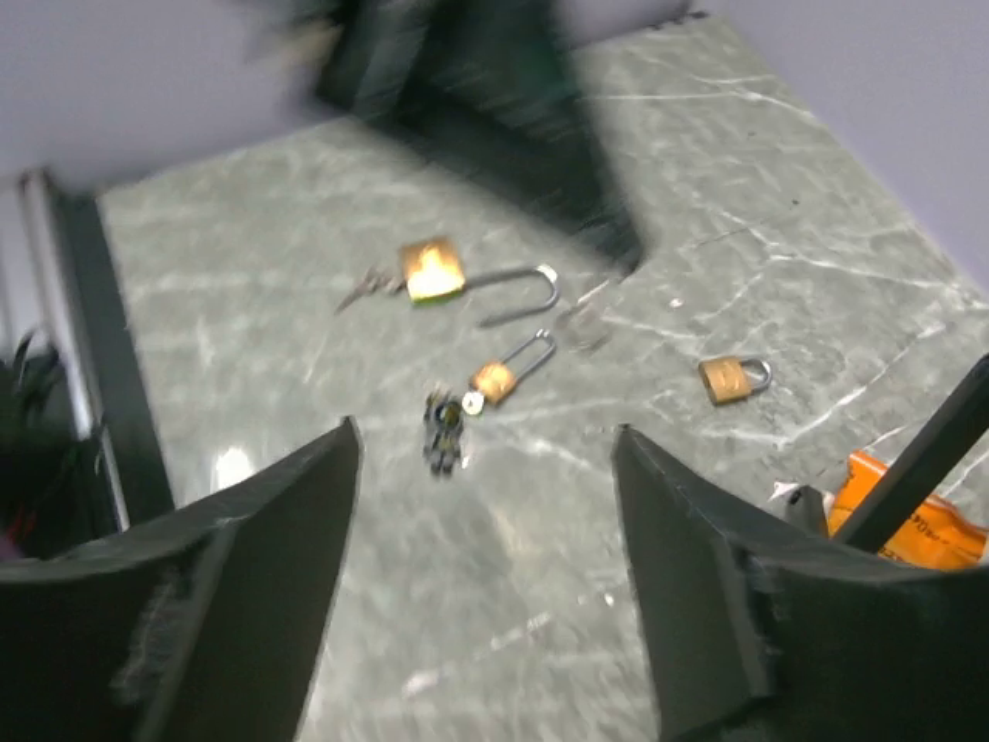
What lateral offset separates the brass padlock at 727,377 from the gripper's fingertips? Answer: From here, 183 mm to the right.
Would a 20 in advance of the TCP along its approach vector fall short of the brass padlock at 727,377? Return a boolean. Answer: False
